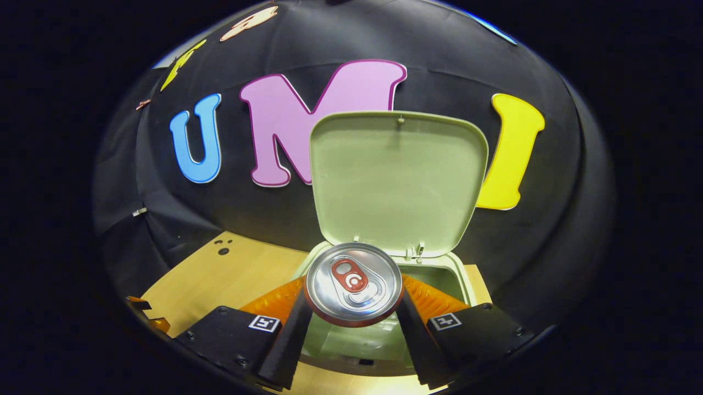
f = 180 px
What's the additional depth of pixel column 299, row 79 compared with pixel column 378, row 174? 67 mm
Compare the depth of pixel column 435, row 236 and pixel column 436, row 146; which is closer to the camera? pixel column 436, row 146
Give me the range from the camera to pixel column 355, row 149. 171 mm
